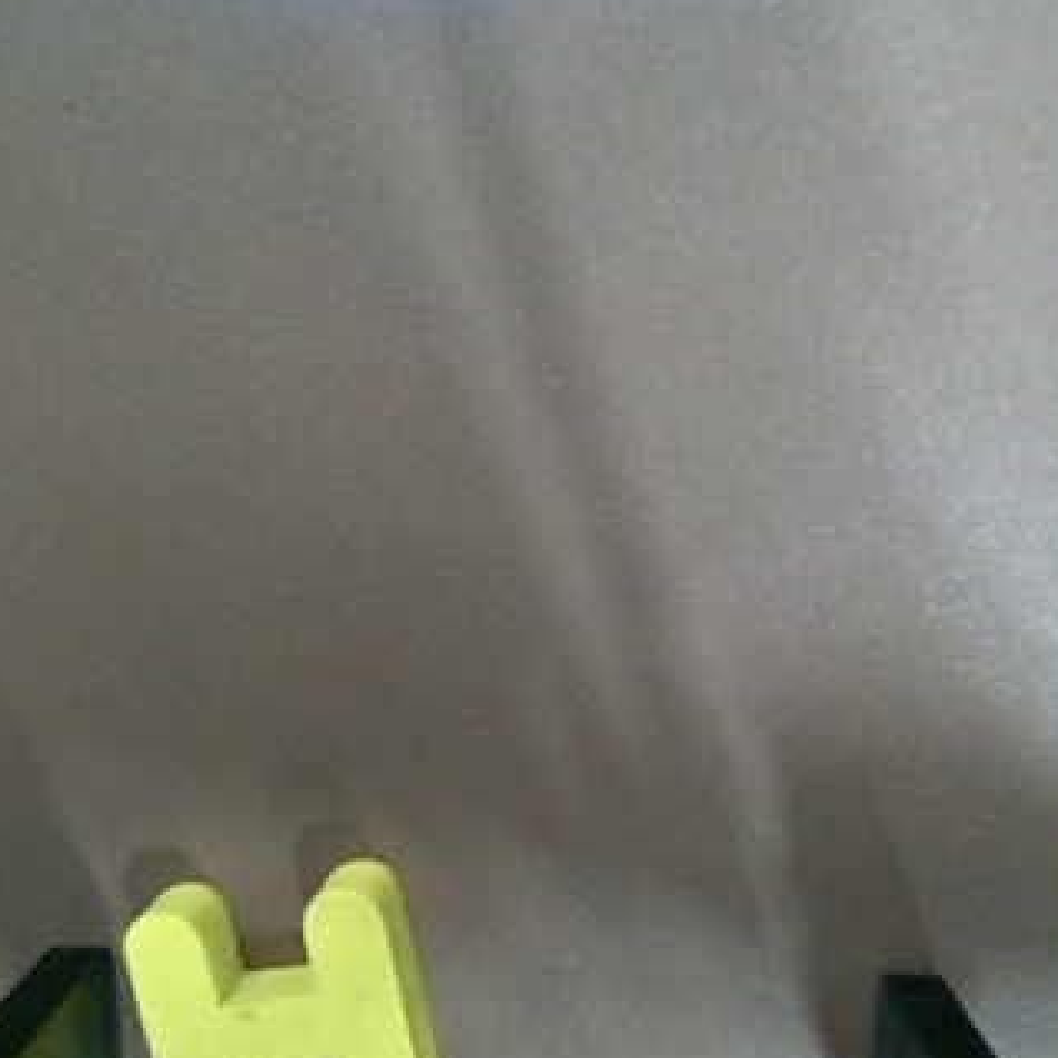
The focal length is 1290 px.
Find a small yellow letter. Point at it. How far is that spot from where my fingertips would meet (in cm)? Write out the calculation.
Where the fingertips would meet: at (498, 1024), depth: about 16.4 cm
Small yellow letter: at (224, 1023), depth: about 13.9 cm
Forward = object depth - fingertip depth = 13.9 - 16.4 = -2.5 cm
Right of the fingertips: about -2.8 cm
Down from the fingertips: about -1.0 cm
Total distance = sqrt(forward^2 + right^2 + down^2) = sqrt((-2.5)^2 + (-2.8)^2 + (-1.0)^2) = 3.9 cm
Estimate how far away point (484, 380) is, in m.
0.13
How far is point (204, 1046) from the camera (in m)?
0.14
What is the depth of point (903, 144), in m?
0.12
